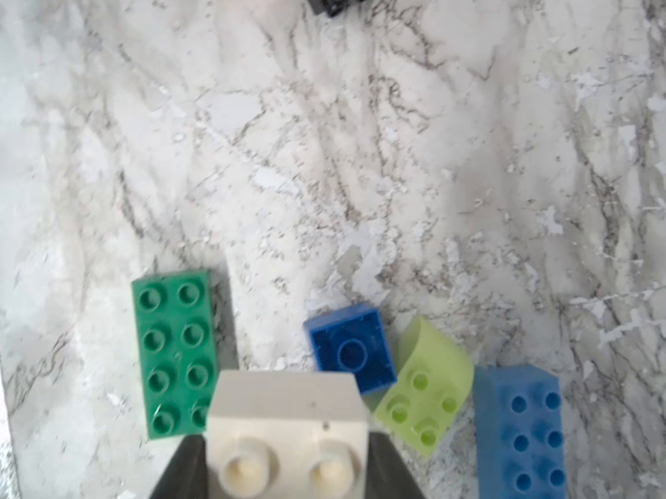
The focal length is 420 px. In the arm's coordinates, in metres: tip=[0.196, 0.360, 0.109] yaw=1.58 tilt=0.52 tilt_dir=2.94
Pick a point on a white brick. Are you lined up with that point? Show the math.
White brick: pixel (289, 473)
Where the gripper would land: (277, 462)
Gap right in the picture ≈ 0.001 m
Gap up in the picture ≈ 0.006 m (as if seen from straight overhead; perspective puts the point's pixel below the landing spot)
Picture right, in the arm's axes = (cos(yaw), sin(yaw)) = (cos(1.58), sin(1.58)) = (-0.009, 1.000)
Picture up, in the arm's axes = (-sin(yaw), cos(yaw)) = (-1.000, -0.009)
Move = gap right × picture right + gap up × picture up = 0.001 × (-0.009, 1.000) + 0.006 × (-1.000, -0.009) = (-0.006, 0.001) m
Goal = tip + move = (0.196, 0.360) + (-0.006, 0.001) = (0.190, 0.361) m
Distance to move = √((-0.006)² + 0.001²) = 0.006 m
Lined up (within 0.02 m)? 0.006 < 0.02, so yes
